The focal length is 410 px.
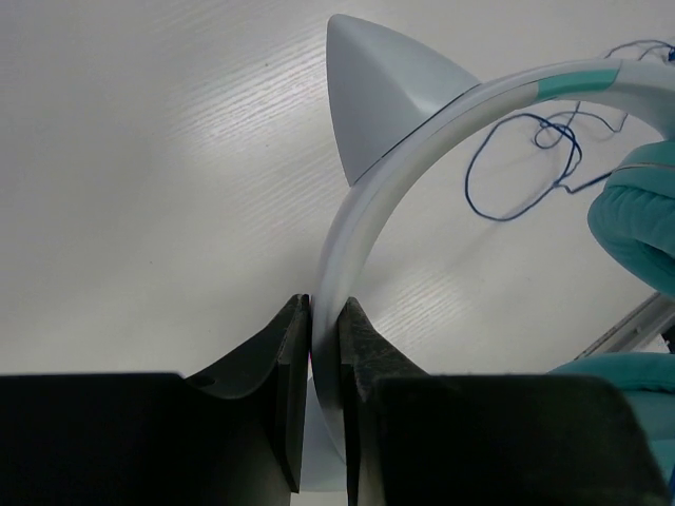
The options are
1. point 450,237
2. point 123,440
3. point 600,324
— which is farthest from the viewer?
point 600,324

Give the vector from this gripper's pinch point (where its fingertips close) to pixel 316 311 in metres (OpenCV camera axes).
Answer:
(-0.001, -0.001, -0.026)

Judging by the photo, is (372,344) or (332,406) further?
(332,406)

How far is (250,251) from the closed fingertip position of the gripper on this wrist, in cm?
16.2

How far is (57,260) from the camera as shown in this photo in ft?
0.87

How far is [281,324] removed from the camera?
0.371 ft

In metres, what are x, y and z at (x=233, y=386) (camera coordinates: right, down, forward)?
(-0.018, 0.022, 0.071)

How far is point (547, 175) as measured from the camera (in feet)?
1.21

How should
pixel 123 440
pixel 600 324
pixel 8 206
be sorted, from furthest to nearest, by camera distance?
1. pixel 600 324
2. pixel 8 206
3. pixel 123 440

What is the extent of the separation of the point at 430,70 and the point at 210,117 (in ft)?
0.69

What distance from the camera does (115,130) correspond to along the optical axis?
272 millimetres

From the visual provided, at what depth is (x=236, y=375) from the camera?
0.257ft

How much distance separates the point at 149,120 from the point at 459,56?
0.25m

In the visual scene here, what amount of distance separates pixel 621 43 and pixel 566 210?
16.9 cm

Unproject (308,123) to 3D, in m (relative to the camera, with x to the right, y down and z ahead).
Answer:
(-0.024, -0.101, 0.307)

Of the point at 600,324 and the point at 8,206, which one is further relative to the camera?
the point at 600,324

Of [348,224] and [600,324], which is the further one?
[600,324]

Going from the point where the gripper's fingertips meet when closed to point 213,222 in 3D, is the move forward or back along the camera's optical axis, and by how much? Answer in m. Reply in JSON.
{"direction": "forward", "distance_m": 0.142}

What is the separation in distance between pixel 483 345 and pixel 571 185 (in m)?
0.17

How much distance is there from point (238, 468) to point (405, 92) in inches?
3.94

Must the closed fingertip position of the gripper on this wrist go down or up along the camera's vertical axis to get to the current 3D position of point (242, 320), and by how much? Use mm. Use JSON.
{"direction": "down", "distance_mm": 29}

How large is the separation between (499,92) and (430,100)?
0.02m

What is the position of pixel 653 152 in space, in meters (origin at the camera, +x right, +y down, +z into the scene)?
(0.101, -0.034, 0.132)

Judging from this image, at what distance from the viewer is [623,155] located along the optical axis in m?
0.39

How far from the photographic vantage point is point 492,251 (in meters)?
0.35

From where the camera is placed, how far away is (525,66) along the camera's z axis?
357 mm

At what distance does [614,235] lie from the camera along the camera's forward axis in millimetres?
141
